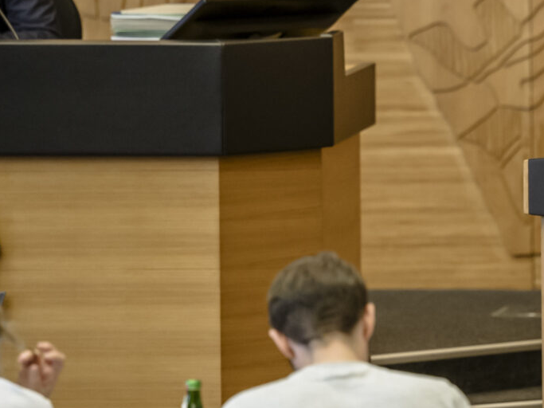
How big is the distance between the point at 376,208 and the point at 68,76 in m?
6.26

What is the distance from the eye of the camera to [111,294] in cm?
826

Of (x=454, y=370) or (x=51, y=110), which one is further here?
(x=454, y=370)

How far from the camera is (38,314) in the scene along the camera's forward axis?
8.30 m

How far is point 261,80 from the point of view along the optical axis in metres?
8.37

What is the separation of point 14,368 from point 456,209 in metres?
6.03

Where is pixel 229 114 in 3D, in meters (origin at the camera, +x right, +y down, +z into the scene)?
(-0.10, -0.22, 8.19)

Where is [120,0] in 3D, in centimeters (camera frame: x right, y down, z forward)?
(-65, -88, 1429)

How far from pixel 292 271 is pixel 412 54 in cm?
848

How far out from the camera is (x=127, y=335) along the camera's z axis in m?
8.27

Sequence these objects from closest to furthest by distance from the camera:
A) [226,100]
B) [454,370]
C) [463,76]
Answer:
[226,100] → [454,370] → [463,76]

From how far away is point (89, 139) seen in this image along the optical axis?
8211 millimetres

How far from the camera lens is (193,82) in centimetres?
817

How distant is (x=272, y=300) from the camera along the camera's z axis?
5889mm

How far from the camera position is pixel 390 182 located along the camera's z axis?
14367mm

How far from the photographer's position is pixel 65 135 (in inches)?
323

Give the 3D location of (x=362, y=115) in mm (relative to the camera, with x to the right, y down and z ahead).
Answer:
(268, -263, 9871)

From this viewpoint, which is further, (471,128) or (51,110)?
(471,128)

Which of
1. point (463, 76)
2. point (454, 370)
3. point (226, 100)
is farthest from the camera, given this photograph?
point (463, 76)

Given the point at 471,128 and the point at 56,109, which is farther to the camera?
the point at 471,128

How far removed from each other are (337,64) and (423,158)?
5268 millimetres

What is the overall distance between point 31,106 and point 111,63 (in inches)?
8.9

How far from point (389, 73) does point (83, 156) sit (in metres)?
6.16
